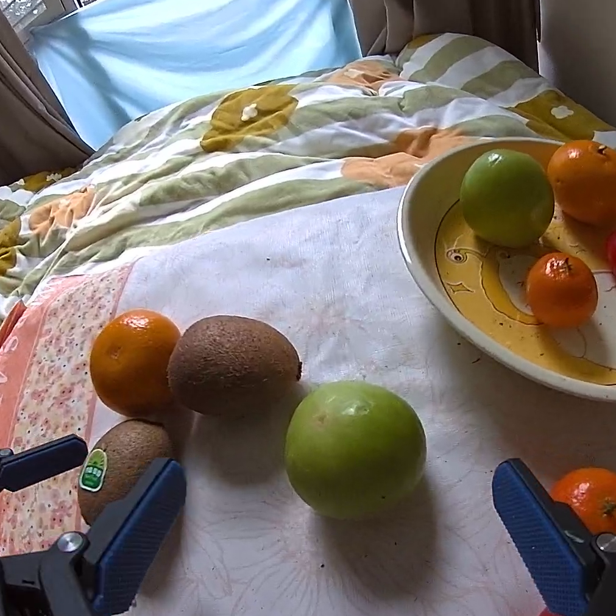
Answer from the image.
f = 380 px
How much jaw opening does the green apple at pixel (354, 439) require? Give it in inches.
roughly 1.9 in
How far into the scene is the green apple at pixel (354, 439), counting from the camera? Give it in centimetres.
roughly 11.6 cm
